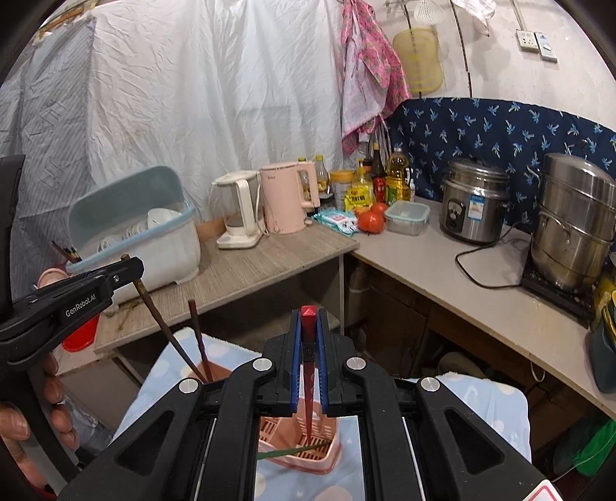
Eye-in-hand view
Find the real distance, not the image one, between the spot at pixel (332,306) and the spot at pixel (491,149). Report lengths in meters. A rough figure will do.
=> Approximately 0.93 meters.
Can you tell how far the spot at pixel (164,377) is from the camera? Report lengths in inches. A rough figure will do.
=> Approximately 15 inches.
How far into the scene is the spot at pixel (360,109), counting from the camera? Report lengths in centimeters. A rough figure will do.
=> Approximately 95 centimeters.
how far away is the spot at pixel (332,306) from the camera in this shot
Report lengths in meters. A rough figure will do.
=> Approximately 0.93 meters.
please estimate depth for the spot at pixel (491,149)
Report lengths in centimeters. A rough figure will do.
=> Approximately 68 centimeters.
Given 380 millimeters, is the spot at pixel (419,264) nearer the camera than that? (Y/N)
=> N.
